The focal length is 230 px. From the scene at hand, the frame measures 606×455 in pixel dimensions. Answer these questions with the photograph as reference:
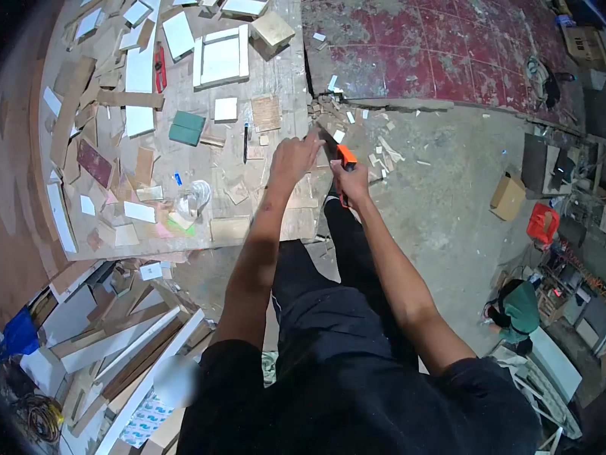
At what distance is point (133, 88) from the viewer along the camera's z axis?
414mm

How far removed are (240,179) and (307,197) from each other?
0.179m

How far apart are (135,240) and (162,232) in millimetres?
119

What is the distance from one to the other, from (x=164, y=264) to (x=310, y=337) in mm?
1487

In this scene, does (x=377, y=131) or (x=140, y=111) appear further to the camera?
(x=377, y=131)

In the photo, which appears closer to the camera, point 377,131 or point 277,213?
point 277,213

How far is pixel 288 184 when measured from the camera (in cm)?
48.0

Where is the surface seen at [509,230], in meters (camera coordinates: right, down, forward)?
(1.783, 0.007, 1.430)

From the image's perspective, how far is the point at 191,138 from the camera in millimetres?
508

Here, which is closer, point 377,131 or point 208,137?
point 208,137

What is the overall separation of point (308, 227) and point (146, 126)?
1.758 ft

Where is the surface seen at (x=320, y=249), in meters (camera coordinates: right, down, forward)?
(0.107, 0.139, 1.443)

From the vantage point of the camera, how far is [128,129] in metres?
0.473

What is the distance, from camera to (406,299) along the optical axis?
14.60 inches

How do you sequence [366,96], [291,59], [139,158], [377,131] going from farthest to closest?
[377,131] → [366,96] → [139,158] → [291,59]

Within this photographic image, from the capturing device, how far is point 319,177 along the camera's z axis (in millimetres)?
1303

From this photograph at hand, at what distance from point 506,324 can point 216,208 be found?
8.429 feet

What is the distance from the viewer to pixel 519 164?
1177 mm

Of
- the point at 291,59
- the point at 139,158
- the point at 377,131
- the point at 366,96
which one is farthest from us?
the point at 377,131

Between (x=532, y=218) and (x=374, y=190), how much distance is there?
1.688 m

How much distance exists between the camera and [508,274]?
1.612 metres

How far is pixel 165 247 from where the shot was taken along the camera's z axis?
640 millimetres

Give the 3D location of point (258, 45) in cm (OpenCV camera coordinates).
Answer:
(-11.5, -43.9, 42.9)
